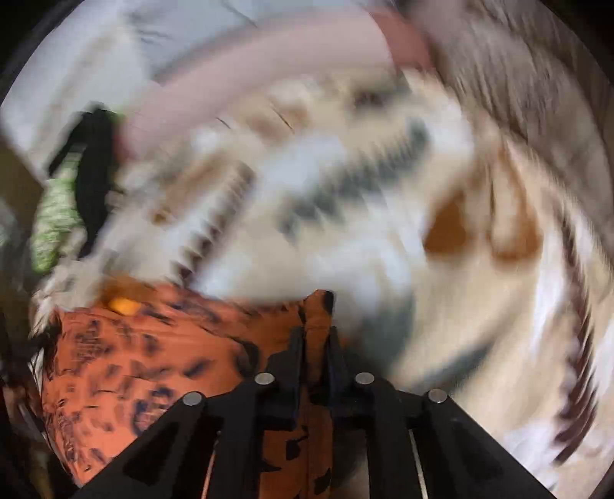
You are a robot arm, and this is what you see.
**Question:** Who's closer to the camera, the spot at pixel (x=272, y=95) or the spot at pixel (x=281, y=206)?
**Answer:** The spot at pixel (x=281, y=206).

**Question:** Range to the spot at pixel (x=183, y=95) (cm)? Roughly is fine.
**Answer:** Roughly 35 centimeters.

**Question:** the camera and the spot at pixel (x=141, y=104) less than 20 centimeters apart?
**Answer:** No.

